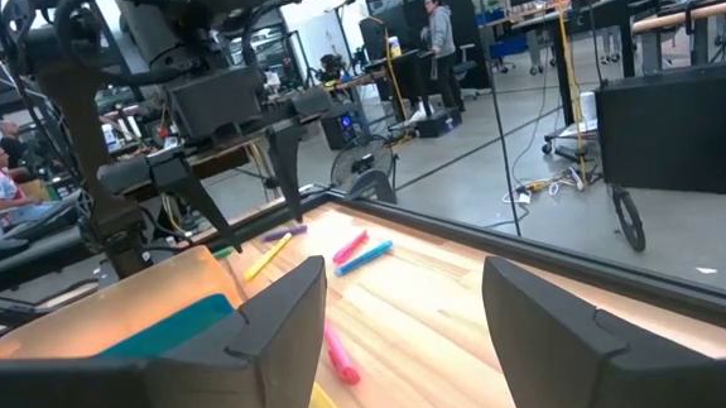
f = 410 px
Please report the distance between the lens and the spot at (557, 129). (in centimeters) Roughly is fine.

323 cm

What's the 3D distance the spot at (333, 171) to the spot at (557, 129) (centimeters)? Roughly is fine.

182 cm

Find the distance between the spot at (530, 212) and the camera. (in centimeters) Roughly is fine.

218 cm

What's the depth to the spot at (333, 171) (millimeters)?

2960 mm

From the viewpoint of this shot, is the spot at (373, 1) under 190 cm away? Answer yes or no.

no

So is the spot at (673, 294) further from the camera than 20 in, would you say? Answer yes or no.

no

